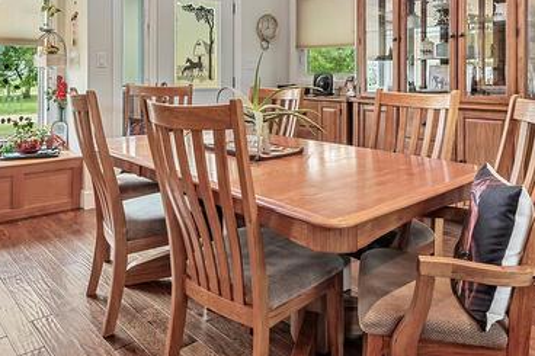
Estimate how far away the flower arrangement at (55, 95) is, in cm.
409.6
